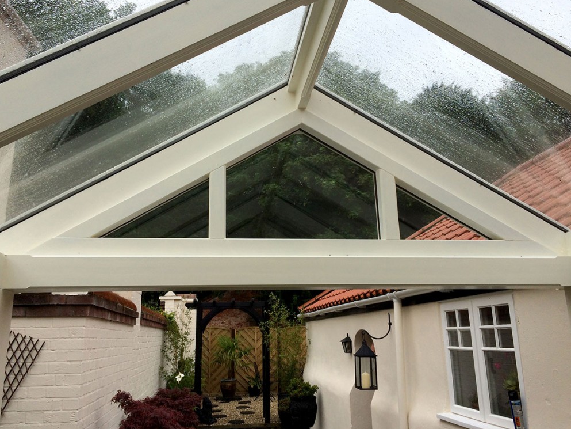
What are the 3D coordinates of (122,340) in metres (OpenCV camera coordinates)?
(-1.66, 1.27, 4.97)

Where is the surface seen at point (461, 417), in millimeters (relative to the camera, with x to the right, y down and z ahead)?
(1683, 1935, 4686)

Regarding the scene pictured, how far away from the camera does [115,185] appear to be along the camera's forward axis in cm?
332

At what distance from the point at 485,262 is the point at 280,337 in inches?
305

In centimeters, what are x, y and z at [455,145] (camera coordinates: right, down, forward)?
(122, -50, 352)

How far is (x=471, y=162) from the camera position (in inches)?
141

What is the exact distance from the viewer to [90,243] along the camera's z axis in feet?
10.3

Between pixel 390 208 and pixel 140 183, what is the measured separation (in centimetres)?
181

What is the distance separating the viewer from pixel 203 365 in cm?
1344

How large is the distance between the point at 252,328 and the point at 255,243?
10.9m

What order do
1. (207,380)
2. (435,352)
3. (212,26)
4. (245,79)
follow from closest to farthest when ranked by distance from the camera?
(212,26) < (245,79) < (435,352) < (207,380)

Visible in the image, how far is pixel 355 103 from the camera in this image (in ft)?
12.6

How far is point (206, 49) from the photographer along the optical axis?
224 cm

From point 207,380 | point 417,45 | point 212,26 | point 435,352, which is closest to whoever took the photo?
point 212,26

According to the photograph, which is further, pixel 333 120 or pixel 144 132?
pixel 333 120

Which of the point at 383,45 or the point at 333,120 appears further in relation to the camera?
the point at 333,120

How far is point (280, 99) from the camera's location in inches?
155

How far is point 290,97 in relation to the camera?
3953mm

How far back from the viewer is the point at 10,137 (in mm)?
1922

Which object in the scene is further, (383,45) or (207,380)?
(207,380)

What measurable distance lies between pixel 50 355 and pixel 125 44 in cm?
245

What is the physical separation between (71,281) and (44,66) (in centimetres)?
144

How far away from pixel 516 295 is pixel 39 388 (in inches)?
145
